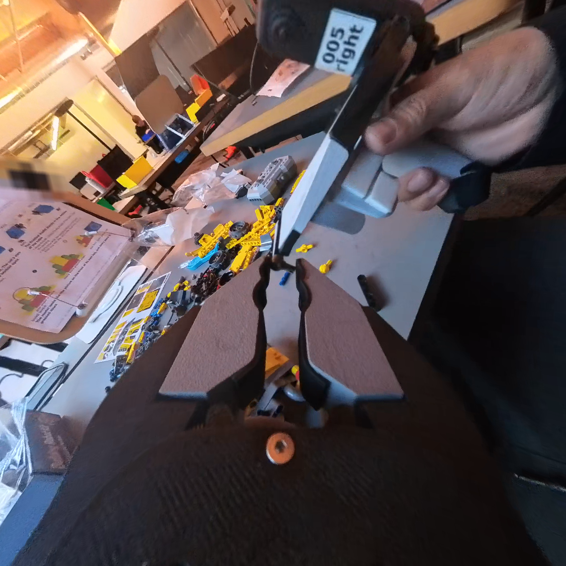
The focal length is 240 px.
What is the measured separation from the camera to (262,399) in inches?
6.68

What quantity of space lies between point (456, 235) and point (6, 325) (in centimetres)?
67.9

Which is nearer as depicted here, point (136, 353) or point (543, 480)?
point (543, 480)

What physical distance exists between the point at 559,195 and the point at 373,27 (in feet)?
3.135

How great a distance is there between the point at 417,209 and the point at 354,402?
0.172m

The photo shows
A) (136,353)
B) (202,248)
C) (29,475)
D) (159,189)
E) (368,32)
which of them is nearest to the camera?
(368,32)

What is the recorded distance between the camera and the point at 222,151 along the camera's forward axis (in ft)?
12.385

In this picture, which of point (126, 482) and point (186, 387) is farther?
point (186, 387)

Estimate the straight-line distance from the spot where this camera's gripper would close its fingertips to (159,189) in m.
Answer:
4.876

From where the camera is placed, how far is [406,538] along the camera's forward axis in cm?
3.9

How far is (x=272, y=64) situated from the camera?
783 millimetres

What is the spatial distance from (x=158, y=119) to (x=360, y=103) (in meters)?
2.120

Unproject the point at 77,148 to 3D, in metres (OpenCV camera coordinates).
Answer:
(-4.148, -2.729, 4.804)

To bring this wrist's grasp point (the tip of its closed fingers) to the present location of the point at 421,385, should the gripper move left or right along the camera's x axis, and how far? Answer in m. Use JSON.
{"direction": "right", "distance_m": 0.039}

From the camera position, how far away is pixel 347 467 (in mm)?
47

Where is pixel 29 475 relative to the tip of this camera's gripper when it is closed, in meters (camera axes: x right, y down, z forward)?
(-0.258, 0.211, 0.090)

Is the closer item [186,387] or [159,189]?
[186,387]

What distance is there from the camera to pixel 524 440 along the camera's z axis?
0.581 feet

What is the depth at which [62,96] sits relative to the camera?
4.648m

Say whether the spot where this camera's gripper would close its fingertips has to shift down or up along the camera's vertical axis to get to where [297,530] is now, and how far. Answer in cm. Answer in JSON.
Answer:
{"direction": "down", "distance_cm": 5.6}

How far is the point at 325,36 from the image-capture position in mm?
164

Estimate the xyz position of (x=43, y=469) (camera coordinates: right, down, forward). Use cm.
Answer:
(-24.7, 19.3, 24.5)

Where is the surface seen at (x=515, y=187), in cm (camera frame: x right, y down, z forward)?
(88.0, -36.3, 90.1)

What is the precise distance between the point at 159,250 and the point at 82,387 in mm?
363

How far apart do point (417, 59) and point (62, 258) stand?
65.9cm

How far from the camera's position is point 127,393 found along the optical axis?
6.4 cm

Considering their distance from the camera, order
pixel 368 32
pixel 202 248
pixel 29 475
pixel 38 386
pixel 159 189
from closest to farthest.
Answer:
pixel 368 32
pixel 29 475
pixel 202 248
pixel 38 386
pixel 159 189
